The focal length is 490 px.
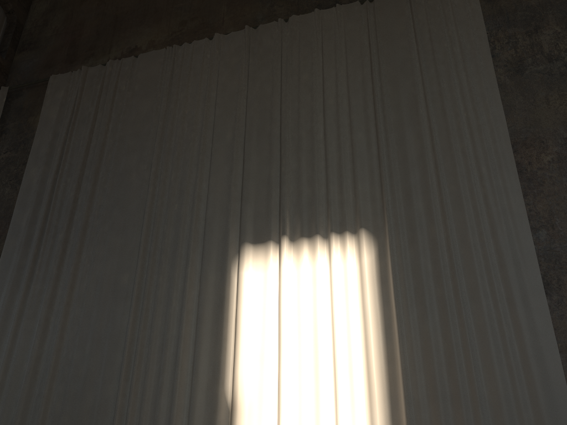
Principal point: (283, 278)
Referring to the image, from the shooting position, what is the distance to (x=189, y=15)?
30.3ft

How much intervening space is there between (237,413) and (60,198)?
4.81m

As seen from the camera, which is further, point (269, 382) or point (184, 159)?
point (184, 159)

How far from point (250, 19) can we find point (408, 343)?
6.58 metres

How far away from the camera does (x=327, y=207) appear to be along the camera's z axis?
21.5ft

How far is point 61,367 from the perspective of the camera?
6.67m

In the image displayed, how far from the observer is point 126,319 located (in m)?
6.70

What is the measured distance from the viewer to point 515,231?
5691 mm

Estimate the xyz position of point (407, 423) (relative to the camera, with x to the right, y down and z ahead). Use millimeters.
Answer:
(1291, 1512, 5078)

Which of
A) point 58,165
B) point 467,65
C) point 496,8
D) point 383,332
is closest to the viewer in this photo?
point 383,332

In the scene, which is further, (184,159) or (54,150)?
(54,150)

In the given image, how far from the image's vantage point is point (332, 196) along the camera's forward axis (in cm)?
652

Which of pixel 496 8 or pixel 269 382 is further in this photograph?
pixel 496 8

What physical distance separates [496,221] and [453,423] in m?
2.42

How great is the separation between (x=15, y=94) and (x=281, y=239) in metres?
7.04

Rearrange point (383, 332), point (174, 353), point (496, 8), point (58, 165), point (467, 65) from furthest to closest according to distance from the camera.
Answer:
1. point (58, 165)
2. point (496, 8)
3. point (467, 65)
4. point (174, 353)
5. point (383, 332)

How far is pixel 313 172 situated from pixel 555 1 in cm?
432

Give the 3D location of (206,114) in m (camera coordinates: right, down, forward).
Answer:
(-1.24, -2.63, 7.79)

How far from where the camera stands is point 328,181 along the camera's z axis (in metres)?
6.64

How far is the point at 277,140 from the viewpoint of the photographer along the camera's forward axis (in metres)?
7.21

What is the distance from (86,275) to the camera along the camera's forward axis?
719cm

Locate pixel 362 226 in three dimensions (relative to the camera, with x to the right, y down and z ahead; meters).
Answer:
(1.01, -0.67, 6.21)

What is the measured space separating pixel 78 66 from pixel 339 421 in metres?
8.51
